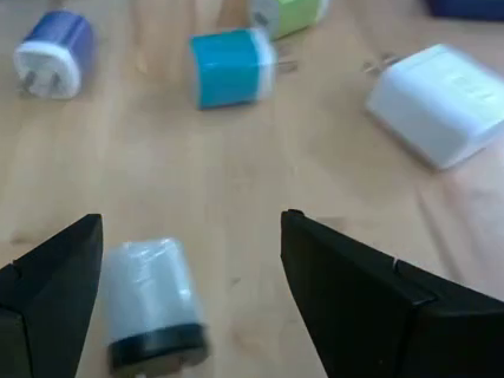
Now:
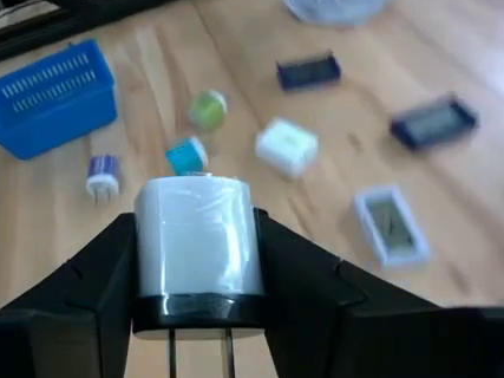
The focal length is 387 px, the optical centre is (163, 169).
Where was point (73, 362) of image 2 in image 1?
on the gripper
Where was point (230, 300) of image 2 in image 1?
moved
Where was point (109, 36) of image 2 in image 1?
out of view
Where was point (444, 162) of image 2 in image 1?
out of view
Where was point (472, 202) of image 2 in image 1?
out of view
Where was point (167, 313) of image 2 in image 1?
moved
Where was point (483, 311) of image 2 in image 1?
on the gripper
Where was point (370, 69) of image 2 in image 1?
out of view
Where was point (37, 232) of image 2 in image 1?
out of view
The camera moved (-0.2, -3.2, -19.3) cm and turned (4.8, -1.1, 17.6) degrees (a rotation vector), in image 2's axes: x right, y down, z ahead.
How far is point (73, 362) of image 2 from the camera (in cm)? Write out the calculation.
Match in image 1: it moves with the camera, so can't triangulate
Depth ~ 5.0 cm
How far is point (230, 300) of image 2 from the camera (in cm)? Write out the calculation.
Match in image 1: it moved, so can't triangulate
Depth ~ 8.1 cm
